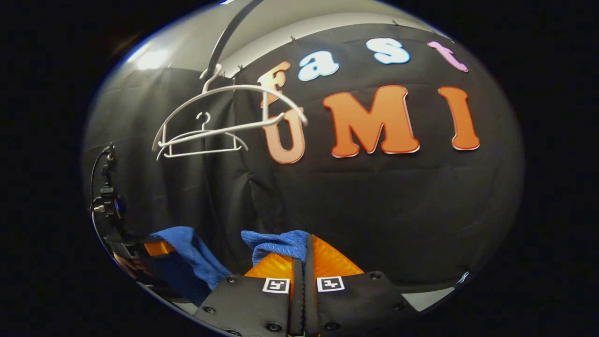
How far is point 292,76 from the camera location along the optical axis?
2.292 feet

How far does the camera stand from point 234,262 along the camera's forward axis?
2.655 feet

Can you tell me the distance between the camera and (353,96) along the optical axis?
54.3 centimetres

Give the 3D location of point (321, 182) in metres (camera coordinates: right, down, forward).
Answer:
(0.103, 0.057, 0.719)

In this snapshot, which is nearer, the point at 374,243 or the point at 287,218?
the point at 374,243

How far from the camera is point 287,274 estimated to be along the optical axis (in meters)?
0.075

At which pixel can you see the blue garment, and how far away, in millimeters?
(275, 243), 116 millimeters

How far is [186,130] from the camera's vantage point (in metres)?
0.739

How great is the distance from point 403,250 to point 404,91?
0.786 meters

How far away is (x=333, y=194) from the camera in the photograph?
68.8 centimetres

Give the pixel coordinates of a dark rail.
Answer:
[226, 35]

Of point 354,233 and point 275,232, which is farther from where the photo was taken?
point 275,232

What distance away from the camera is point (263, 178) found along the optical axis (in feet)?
3.199

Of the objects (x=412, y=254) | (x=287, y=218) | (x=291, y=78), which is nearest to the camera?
(x=412, y=254)

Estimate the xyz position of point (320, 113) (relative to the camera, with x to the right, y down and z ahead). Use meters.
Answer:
(0.096, -0.313, 0.652)

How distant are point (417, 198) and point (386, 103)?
1.464 ft

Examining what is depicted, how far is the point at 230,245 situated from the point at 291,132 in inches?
36.63

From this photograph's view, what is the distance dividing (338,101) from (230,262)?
1306mm

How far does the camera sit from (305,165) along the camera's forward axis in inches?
29.97
